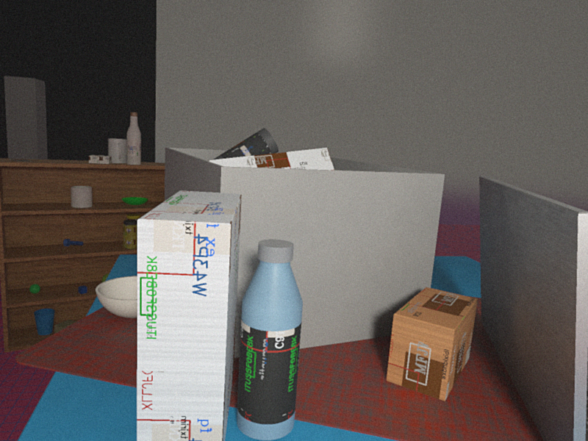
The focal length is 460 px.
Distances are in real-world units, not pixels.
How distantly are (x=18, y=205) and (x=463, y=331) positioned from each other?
6.612 ft

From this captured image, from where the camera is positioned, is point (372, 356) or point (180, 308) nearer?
point (180, 308)

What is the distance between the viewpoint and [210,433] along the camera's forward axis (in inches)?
13.40

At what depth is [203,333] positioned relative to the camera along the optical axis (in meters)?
0.325

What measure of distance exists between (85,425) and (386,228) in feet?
1.272

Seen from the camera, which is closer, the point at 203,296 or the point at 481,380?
the point at 203,296

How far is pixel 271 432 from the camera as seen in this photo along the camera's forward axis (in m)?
0.389

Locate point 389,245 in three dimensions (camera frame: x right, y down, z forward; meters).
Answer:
(0.123, 0.032, 0.586)

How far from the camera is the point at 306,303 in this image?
55.3cm

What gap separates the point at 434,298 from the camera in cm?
54.2

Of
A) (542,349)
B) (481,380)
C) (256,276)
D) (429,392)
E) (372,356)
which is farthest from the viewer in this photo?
(372,356)

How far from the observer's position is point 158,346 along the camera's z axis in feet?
1.066

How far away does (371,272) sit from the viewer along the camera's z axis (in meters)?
0.583

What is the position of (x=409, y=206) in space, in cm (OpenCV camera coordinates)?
(14.9, -1.7, 58.7)

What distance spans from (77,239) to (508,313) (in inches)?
81.50

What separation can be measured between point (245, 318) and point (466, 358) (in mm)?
308

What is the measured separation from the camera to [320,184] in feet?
1.734
